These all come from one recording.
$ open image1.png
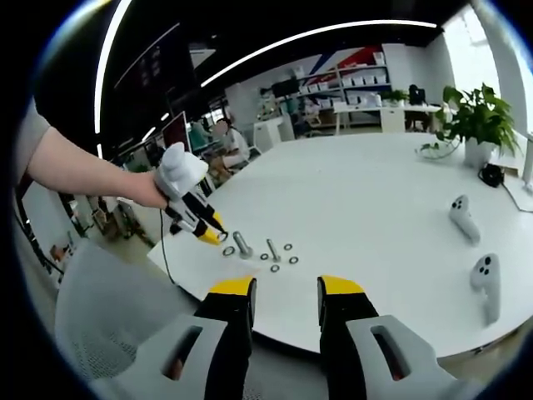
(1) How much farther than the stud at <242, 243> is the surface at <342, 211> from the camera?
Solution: About 6.1 centimeters
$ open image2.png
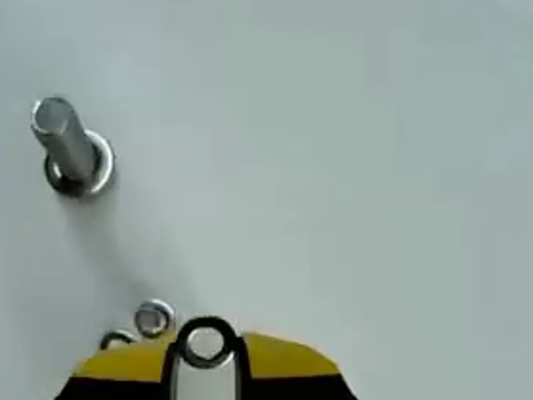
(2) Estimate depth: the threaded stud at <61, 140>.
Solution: About 14.3 centimeters
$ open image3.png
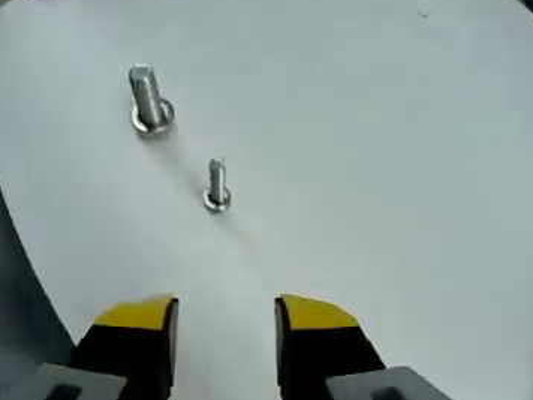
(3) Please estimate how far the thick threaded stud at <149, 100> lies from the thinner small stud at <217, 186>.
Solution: About 8.4 centimeters
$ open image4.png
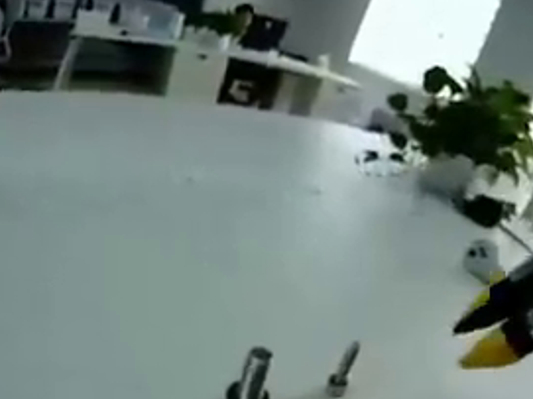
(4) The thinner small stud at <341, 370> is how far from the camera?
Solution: About 34.5 centimeters
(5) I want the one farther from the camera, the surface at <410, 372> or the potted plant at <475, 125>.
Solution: The potted plant at <475, 125>
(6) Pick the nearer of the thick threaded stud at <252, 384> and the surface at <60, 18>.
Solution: The thick threaded stud at <252, 384>
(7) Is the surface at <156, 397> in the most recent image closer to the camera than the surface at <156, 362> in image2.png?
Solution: No
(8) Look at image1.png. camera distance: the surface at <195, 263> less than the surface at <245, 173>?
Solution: Yes
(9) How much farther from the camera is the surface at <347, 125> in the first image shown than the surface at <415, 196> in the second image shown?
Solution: 436.9 centimeters
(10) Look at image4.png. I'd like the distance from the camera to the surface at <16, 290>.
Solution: About 36.8 centimeters
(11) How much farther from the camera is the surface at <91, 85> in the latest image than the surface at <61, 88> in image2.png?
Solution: 398.9 centimeters
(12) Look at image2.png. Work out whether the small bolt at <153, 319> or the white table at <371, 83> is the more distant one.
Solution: The white table
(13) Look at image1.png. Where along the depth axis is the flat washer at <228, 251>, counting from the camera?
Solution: About 42.8 centimeters
